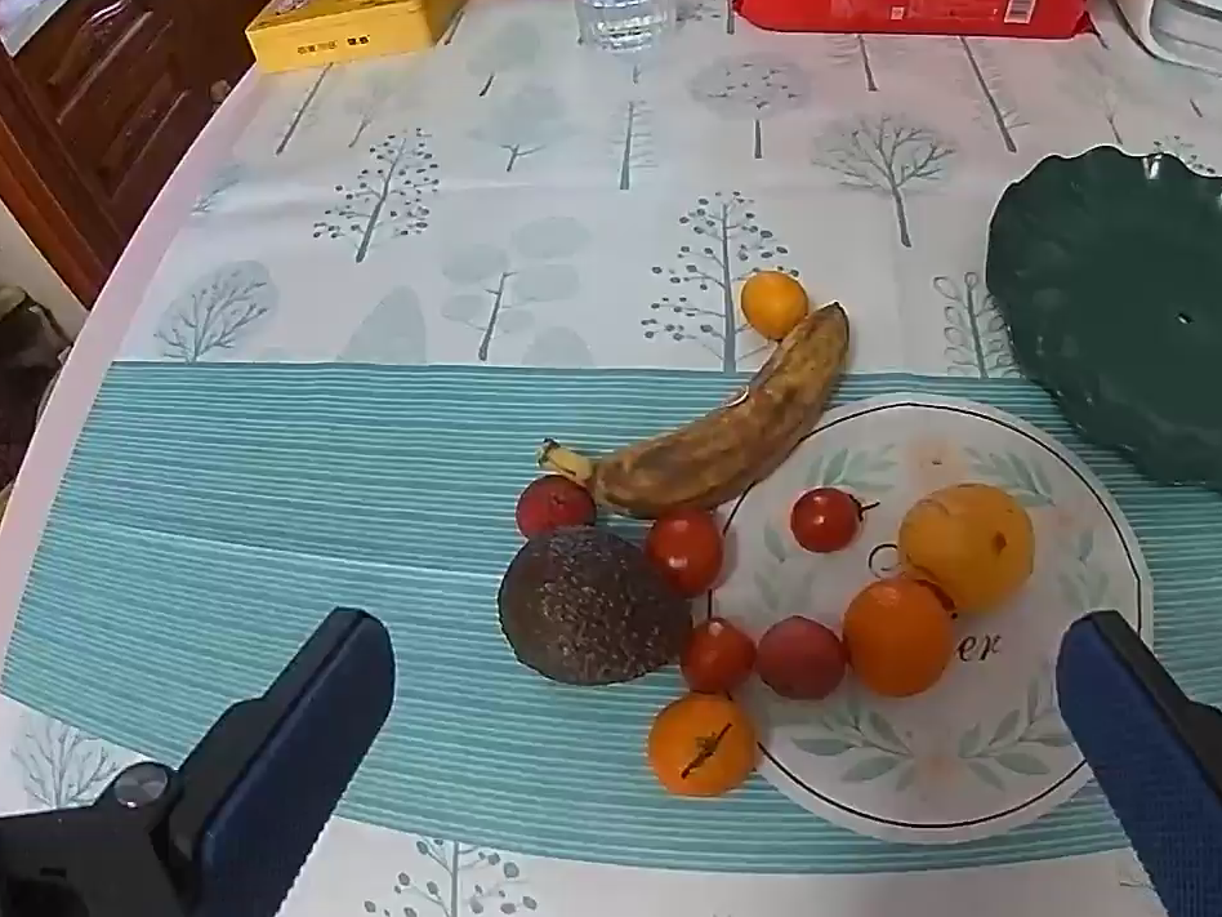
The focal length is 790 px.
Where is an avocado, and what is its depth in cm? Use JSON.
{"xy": [588, 610], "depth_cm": 26.9}
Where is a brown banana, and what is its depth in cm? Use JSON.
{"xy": [709, 458], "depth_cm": 32.5}
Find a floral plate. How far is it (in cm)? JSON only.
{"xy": [960, 761], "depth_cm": 28.0}
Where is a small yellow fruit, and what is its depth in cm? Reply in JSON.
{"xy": [967, 541], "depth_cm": 28.2}
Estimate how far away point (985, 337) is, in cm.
39.6
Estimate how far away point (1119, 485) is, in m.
0.344
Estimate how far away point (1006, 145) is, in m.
0.483
